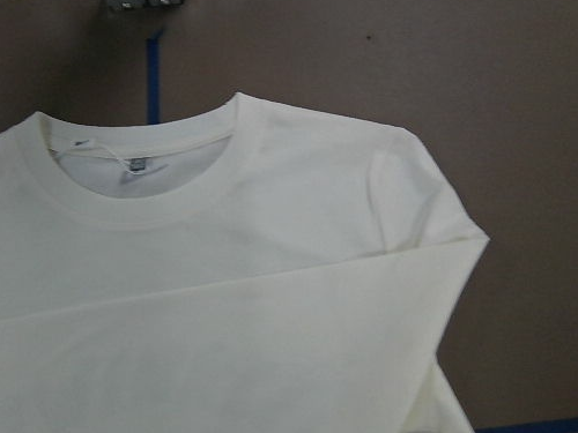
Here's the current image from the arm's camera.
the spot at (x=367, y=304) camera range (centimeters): 40
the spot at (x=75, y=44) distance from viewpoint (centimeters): 46
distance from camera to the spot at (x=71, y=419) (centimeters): 39
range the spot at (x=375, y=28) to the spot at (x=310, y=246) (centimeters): 20
